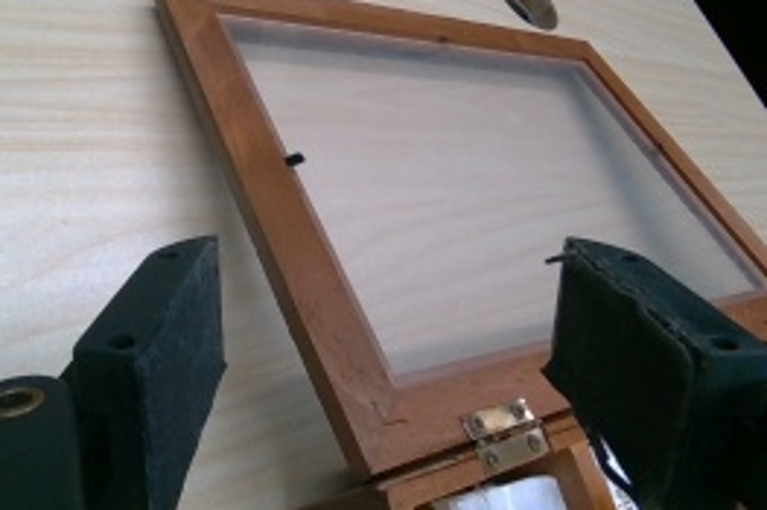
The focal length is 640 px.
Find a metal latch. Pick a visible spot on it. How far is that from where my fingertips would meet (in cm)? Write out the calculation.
Where the fingertips would meet: at (392, 295), depth ≈ 11.4 cm
Metal latch: at (503, 426), depth ≈ 16.6 cm
Forward = object depth - fingertip depth = 16.6 - 11.4 = 5.2 cm
Right of the fingertips ≈ 3.4 cm
Down from the fingertips ≈ 3.8 cm
Straight-line distance = sqrt(forward^2 + right^2 + down^2) = sqrt(5.2^2 + 3.4^2 + 3.8^2) = 7.3 cm
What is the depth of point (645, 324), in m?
0.079
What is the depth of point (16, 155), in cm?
18.9
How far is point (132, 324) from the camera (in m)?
0.075
